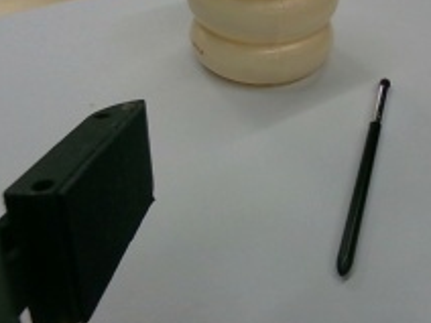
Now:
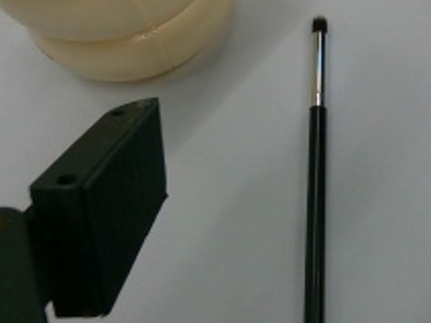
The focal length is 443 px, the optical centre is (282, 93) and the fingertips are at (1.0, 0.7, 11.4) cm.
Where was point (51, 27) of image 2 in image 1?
[217, 22]
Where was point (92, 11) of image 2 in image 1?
[251, 16]
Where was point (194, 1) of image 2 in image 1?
[308, 38]
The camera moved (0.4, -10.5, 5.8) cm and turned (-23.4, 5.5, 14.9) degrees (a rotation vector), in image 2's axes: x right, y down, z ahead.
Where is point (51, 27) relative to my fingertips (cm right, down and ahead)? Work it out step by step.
Match in image 1: (217, 22)
Lens distortion: small
With the camera's turn undone = (217, 22) rotated by (23.4, -5.5, -14.9) degrees = (113, -160)
Disparity in y = -160 - 27 = -187 px
Pixels from centre = -160 - 93 = -253 px
Depth = (focal length × move down - pixels from centre × move ahead) / disparity = (443 × (-10.5) - (-253) × 5.8) / (-187) = (-4651.5 - (-1467.4)) / (-187) = -3184.1 / (-187) = 17.0 cm
Right of the camera = (x - centre x) × depth / focal length = (51 - 282) × 17.0 / 443 = -8.9 cm
Down from the camera = (y - centre y) × depth / focal length = (27 - 93) × 17.0 / 443 = -2.5 cm
From the fingertips = (right, down, depth) - fingertips = (-8.9, -2.5, 17.0) - (1.0, 0.7, 11.4) = (-9.9, -3.2, 5.6) cm
Would closing now pinch that exact spot? no
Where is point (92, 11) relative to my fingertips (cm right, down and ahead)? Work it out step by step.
Match in image 1: (251, 16)
Lens distortion: small
With the camera's turn undone = (251, 16) rotated by (23.4, -5.5, -14.9) degrees = (149, -178)
Disparity in y = -178 - 11 = -189 px
Pixels from centre = -178 - 93 = -271 px
Depth = (focal length × move down - pixels from centre × move ahead) / disparity = (443 × (-10.5) - (-271) × 5.8) / (-189) = (-4651.5 - (-1571.8)) / (-189) = -3079.7 / (-189) = 16.3 cm
Right of the camera = (x - centre x) × depth / focal length = (92 - 282) × 16.3 / 443 = -7.0 cm
Down from the camera = (y - centre y) × depth / focal length = (11 - 93) × 16.3 / 443 = -3.0 cm
From the fingertips = (right, down, depth) - fingertips = (-7.0, -3.0, 16.3) - (1.0, 0.7, 11.4) = (-8.0, -3.7, 4.9) cm
Would closing now pinch that exact spot? no
